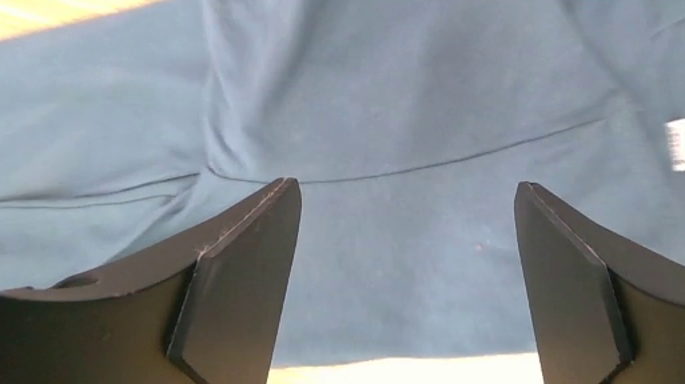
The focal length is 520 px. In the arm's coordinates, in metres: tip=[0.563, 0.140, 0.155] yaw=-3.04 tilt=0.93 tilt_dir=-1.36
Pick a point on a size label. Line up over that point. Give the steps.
Size label: at (680, 130)
Where the gripper would land: (442, 174)
Error right in the image ~ 0.123 m
Error up in the image ~ 0.025 m
Image right, in the arm's axes = (cos(yaw), sin(yaw)) = (cos(-3.04), sin(-3.04)) = (-0.995, -0.101)
Image up, in the arm's axes = (-sin(yaw), cos(yaw)) = (0.101, -0.995)
Move = error right * image right + error up * image up = 0.123 * (-0.995, -0.101) + 0.025 * (0.101, -0.995) = (-0.120, -0.037) m
New position = tip + move = (0.563, 0.140) + (-0.120, -0.037) = (0.443, 0.103) m
Length of the move = sqrt((-0.120)**2 + (-0.037)**2) = 0.126 m
Already lined up (within 0.02 m)? 0.126 >= 0.02, so no
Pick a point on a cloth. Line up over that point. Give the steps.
Cloth: at (433, 50)
Where the gripper would land: (442, 174)
Error right in the image ~ -0.005 m
Error up in the image ~ 0.069 m
Image right, in the arm's axes = (cos(yaw), sin(yaw)) = (cos(-3.04), sin(-3.04)) = (-0.995, -0.101)
Image up, in the arm's axes = (-sin(yaw), cos(yaw)) = (0.101, -0.995)
Move = error right * image right + error up * image up = -0.005 * (-0.995, -0.101) + 0.069 * (0.101, -0.995) = (0.012, -0.068) m
New position = tip + move = (0.563, 0.140) + (0.012, -0.068) = (0.575, 0.072) m
Length of the move = sqrt(0.012**2 + (-0.068)**2) = 0.069 m
Already lined up (within 0.02 m)? 0.069 >= 0.02, so no
